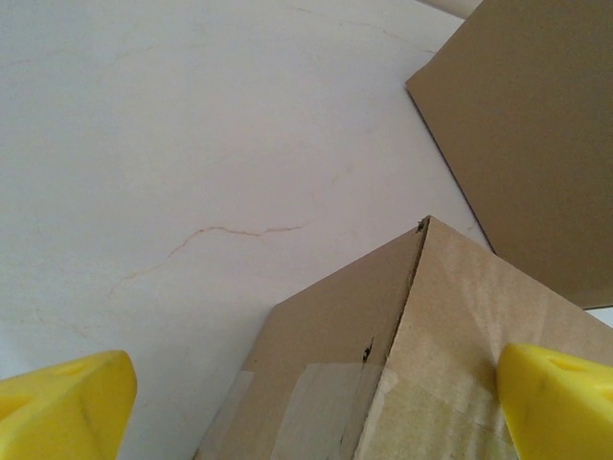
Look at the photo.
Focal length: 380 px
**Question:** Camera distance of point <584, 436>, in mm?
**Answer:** 65 mm

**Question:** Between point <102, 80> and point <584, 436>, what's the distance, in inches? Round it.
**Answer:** 12 in

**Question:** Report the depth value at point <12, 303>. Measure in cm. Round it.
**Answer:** 19 cm

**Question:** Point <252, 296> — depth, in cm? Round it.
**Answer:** 24 cm

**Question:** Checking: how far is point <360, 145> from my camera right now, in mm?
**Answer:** 306 mm

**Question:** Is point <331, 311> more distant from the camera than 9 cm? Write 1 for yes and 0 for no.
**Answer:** 1

